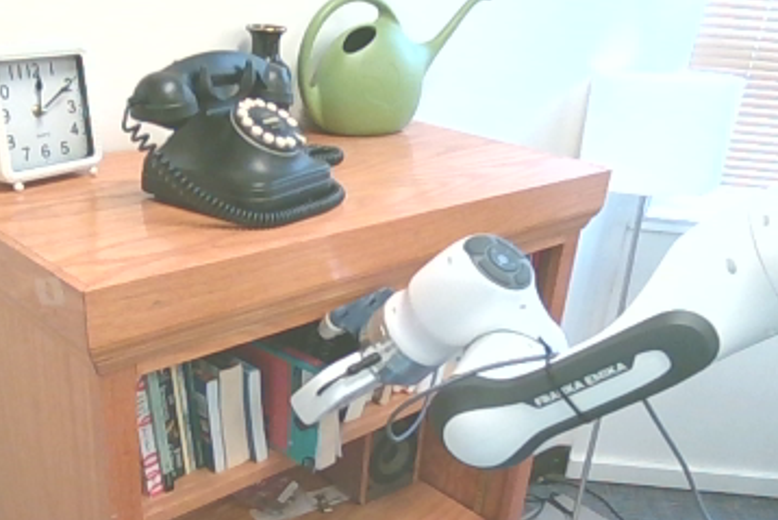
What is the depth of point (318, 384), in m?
0.883
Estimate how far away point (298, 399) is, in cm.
90.4
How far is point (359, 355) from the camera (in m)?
0.902
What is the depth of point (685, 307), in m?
0.668
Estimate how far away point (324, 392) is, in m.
0.877
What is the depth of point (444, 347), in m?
0.850
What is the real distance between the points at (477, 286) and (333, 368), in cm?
16.9
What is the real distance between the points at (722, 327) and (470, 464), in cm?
23.9
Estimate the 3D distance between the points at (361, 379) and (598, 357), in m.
0.257
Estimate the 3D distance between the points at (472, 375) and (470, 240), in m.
0.128
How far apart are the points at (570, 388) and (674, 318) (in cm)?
9.7
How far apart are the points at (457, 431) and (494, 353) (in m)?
0.084
